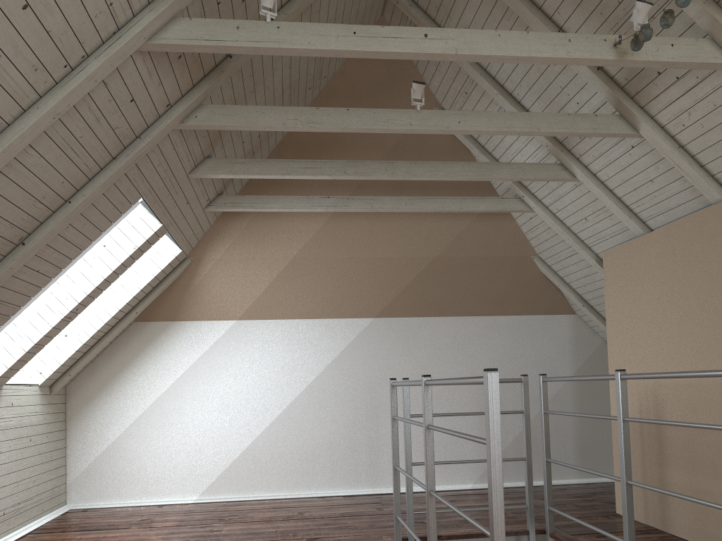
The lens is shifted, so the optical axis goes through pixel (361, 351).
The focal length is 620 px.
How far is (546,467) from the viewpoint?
10.6 ft

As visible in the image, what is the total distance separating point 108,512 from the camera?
413 cm

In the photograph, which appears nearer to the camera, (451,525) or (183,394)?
(451,525)

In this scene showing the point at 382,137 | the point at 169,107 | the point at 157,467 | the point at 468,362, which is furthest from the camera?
the point at 468,362

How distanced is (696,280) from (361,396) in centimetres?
240

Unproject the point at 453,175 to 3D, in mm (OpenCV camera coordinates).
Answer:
(486, -931, 3277)

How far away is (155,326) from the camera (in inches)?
175

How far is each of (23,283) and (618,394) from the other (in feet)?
8.27

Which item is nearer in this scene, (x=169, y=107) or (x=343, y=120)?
(x=169, y=107)

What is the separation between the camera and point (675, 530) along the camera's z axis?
121 inches

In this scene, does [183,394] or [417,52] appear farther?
[183,394]

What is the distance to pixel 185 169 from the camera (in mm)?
3036

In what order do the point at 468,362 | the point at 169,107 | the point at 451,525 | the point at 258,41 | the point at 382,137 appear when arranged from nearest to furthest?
the point at 258,41, the point at 169,107, the point at 451,525, the point at 382,137, the point at 468,362

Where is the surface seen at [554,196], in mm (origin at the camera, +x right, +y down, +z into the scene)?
(1164, -932, 3729)

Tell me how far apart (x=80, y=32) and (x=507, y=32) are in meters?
1.33

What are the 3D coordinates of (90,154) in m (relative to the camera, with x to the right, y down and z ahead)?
(-0.99, -0.72, 2.26)

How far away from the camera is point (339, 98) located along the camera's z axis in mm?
3753

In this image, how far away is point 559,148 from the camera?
129 inches

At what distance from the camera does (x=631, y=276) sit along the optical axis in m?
3.41

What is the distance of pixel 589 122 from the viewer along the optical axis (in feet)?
8.98

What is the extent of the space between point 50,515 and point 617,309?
3.71 m

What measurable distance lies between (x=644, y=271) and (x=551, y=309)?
148cm

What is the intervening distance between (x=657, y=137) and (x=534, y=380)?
2.34 m
